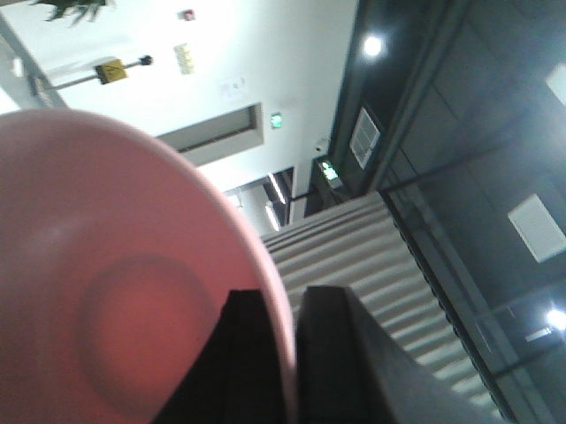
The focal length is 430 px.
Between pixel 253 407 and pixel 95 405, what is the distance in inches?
4.06

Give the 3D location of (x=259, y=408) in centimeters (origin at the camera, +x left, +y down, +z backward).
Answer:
(0.4, 3.7, -7.8)

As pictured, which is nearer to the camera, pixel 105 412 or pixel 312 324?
pixel 312 324

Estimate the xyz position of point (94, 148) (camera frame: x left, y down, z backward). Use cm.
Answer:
(5.4, -1.5, -12.6)

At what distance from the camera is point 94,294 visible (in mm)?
161

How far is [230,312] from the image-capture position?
0.11 metres

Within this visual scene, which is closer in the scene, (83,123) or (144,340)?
(83,123)

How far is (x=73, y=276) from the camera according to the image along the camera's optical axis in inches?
6.26

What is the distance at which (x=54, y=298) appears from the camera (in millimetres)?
157

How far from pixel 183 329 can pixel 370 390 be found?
0.315 ft

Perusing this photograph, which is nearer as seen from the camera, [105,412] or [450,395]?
[450,395]

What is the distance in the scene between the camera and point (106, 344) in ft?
0.53

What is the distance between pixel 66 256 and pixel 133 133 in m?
0.07

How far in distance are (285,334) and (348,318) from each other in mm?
17

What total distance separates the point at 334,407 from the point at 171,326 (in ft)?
0.31

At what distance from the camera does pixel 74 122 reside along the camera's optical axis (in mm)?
116

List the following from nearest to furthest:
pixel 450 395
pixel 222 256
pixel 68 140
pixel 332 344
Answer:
pixel 450 395, pixel 332 344, pixel 68 140, pixel 222 256

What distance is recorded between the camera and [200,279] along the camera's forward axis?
157 millimetres

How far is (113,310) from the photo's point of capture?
0.16 metres

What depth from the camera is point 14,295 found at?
0.15 meters

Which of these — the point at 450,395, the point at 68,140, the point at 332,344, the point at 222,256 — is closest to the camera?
the point at 450,395

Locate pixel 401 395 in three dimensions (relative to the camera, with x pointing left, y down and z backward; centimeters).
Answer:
(-2.0, 3.2, -7.3)
